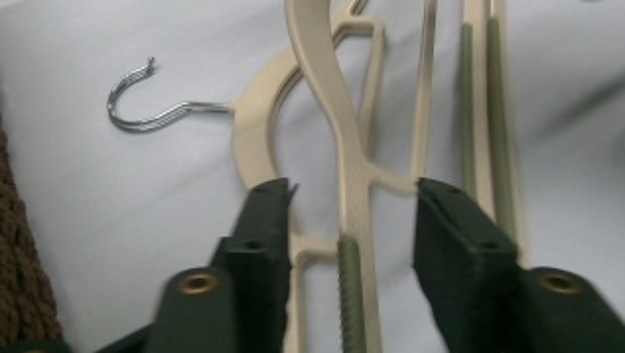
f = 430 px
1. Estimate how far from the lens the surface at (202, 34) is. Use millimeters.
about 275 millimeters
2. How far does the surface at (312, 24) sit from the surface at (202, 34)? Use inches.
about 5.2 inches
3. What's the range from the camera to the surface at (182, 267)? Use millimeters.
about 183 millimeters
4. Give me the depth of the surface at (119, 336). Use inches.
about 6.6 inches
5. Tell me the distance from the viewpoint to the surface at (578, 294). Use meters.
about 0.066 meters
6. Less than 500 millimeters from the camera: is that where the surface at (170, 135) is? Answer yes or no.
yes
